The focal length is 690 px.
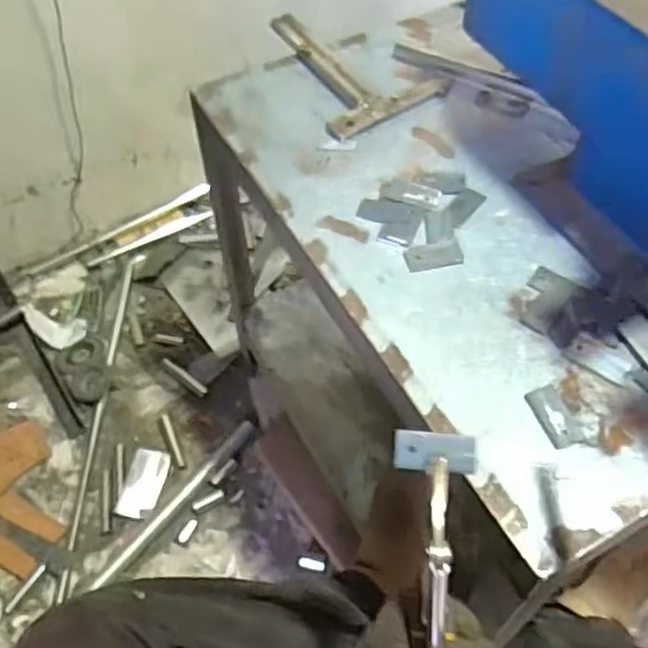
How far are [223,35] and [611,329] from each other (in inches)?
33.32

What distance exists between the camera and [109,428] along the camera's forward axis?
3.534 feet

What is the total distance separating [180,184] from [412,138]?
741 millimetres

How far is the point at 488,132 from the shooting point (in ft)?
2.28

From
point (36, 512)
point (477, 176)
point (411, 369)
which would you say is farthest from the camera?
point (36, 512)

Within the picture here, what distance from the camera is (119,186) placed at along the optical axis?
1.26m

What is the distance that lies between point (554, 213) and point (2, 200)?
945mm

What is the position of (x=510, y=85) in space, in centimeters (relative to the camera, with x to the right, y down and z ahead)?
(20.2, -25.8, 74.6)

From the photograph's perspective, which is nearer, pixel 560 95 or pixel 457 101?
pixel 560 95

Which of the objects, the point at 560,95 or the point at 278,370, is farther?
the point at 278,370

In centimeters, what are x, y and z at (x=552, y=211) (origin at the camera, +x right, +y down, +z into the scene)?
(21.0, -10.3, 63.1)

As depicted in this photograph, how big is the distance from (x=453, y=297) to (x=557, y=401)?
0.396 ft

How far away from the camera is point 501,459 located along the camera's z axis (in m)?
0.49

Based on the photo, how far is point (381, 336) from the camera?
0.56 meters

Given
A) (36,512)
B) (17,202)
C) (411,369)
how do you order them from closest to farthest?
1. (411,369)
2. (36,512)
3. (17,202)

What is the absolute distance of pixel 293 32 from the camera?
0.79m

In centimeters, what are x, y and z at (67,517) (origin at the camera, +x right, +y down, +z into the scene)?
(-37.1, 28.0, 100.0)

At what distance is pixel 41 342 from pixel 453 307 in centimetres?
83.0

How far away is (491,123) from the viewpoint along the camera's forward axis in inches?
27.70

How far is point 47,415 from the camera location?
1.09m

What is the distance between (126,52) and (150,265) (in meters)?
0.37

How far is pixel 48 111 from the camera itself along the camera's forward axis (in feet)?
3.63
